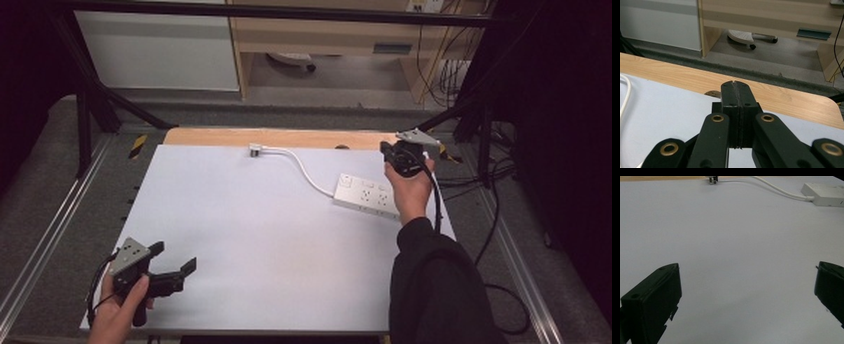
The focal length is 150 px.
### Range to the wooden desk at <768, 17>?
about 1.18m

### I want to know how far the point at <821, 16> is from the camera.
about 1.09m

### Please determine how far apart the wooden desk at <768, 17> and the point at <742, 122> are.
about 1.25m

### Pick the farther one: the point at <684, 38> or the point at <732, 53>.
the point at <732, 53>

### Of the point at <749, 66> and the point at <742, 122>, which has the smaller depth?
the point at <742, 122>

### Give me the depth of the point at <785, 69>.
about 1.50m

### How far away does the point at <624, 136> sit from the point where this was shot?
about 0.22m

